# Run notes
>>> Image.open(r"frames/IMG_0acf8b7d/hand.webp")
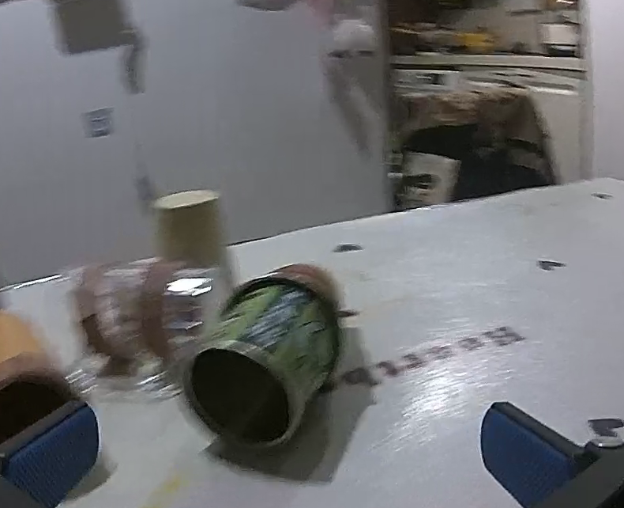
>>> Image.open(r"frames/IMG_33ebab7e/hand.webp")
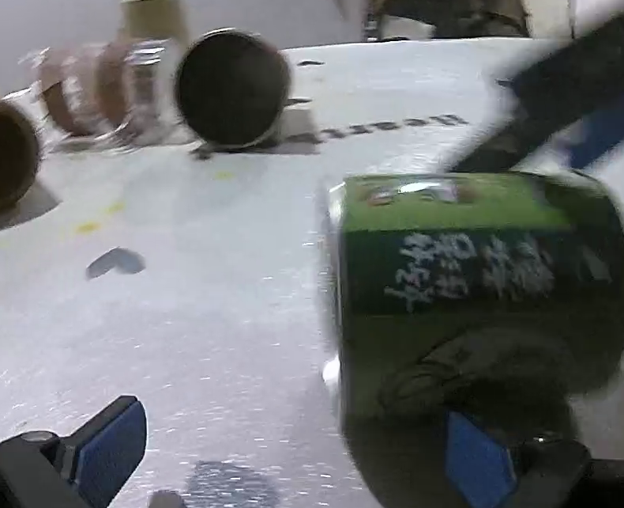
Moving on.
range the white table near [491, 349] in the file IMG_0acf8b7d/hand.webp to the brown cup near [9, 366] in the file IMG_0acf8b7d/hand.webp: 13.3 inches.
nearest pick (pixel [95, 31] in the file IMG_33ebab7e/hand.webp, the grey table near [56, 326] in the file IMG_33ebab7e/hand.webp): The grey table near [56, 326] in the file IMG_33ebab7e/hand.webp.
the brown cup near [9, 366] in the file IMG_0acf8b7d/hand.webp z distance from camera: 12.3 inches.
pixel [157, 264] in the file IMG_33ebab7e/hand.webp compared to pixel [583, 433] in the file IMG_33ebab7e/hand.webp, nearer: Pixel [583, 433] in the file IMG_33ebab7e/hand.webp.
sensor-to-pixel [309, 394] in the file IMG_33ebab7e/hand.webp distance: 7.9 inches.
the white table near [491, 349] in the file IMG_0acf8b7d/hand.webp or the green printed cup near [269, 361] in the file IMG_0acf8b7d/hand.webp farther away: The white table.
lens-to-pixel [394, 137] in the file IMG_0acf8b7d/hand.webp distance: 57.4 inches.
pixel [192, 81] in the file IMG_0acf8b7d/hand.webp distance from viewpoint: 49.1 inches.
